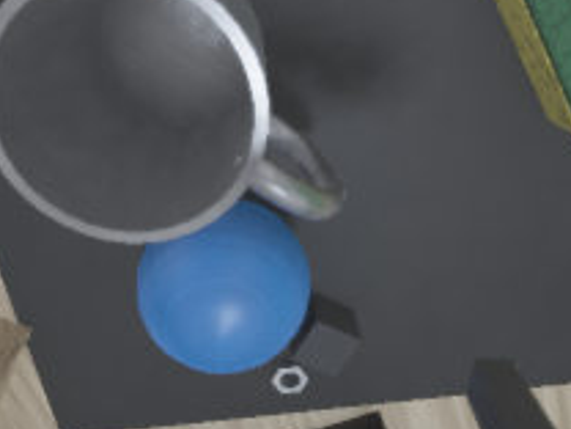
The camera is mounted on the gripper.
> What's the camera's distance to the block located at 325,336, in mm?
237 mm
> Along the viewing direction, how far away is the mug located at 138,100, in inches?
8.2 in
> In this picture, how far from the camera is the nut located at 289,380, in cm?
27.4 cm
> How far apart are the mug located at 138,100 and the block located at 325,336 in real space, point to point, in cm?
12.9 cm
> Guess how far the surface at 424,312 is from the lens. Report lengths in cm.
26.3 cm
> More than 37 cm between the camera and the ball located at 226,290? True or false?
False
